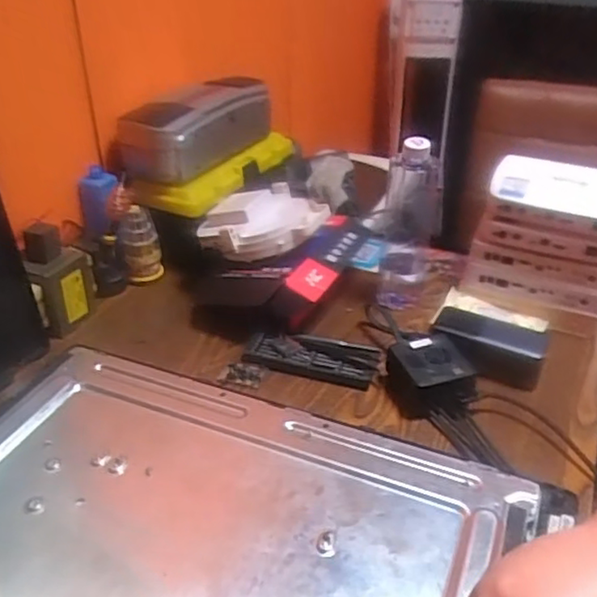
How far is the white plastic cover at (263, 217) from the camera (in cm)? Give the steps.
Edges: (197, 237), (329, 206)
Actual size: about 17.2 cm
Size in the image = sqrt((329 - 197)^2 + (237 - 206)^2) = 136 px
Focal length: about 640 px
Depth = focal length * actual size / size in the image = 640 * 17.2 / 136 = 80.9 cm
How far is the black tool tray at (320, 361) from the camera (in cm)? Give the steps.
Edges: (248, 343), (378, 372)
Actual size: about 15.8 cm
Size in the image = sqrt((378 - 248)^2 + (372 - 343)^2) = 133 px
Depth = focal length * actual size / size in the image = 640 * 15.8 / 133 = 76.0 cm
